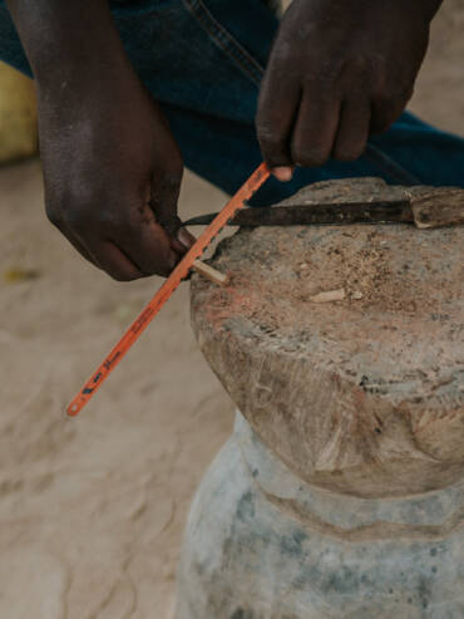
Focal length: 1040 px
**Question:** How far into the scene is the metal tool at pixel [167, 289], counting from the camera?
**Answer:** 75.7 cm

